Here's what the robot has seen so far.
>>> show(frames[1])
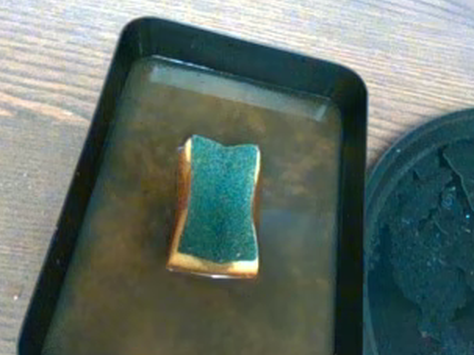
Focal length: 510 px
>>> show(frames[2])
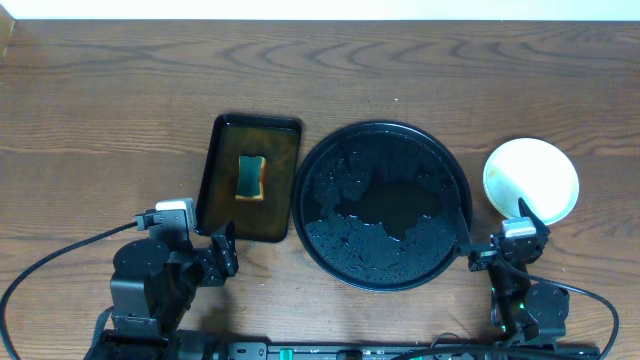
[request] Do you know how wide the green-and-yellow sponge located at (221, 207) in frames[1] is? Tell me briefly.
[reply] Something like 4.9cm.
